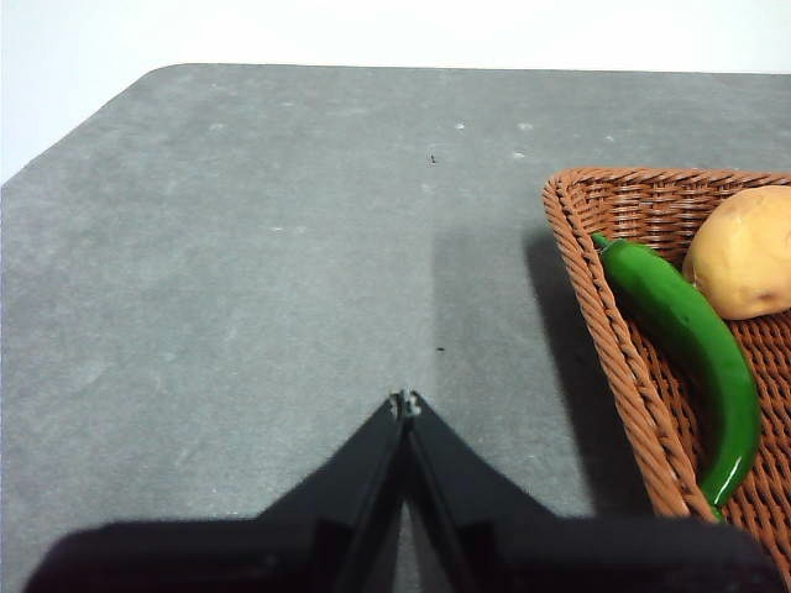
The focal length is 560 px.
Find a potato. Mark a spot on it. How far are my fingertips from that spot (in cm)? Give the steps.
Where the fingertips would meet: at (404, 410), depth ≈ 13.3 cm
Potato: at (737, 260), depth ≈ 27.4 cm
Ahead = object depth − fingertip depth = 27.4 − 13.3 = 14.1 cm
Right of the fingertips ≈ 16.1 cm
Down from the fingertips ≈ -4.5 cm
Distance = √(ahead² + right² + down²) = √(14.1² + 16.1² + (-4.5)²) = 21.9 cm
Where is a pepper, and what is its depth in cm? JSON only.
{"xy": [665, 305], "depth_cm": 27.2}
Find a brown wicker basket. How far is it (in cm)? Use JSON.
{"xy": [651, 206], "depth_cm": 33.9}
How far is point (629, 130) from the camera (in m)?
0.552
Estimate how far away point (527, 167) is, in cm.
48.4
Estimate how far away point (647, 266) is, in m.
0.290
